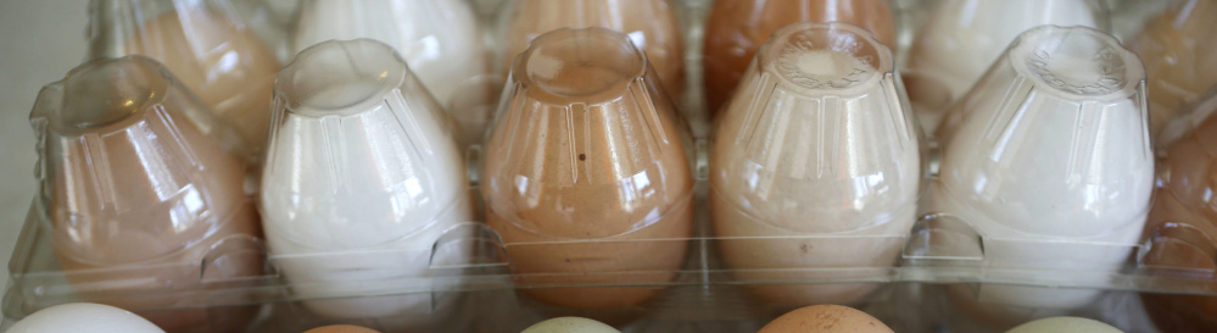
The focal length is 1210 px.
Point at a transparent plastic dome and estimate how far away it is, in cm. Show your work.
Position in the image: (1050, 162)
Edge pixels: (1023, 306), (1075, 28)
Apparent size = sqrt((1075 - 1023)^2 + (306 - 28)^2) = 283 px
True size: about 6.0 cm
Depth = focal length * true size / apparent size = 1210 * 6.0 / 283 = 25.7 cm
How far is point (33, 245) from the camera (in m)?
0.274
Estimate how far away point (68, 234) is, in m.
0.261
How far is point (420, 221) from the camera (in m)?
0.264
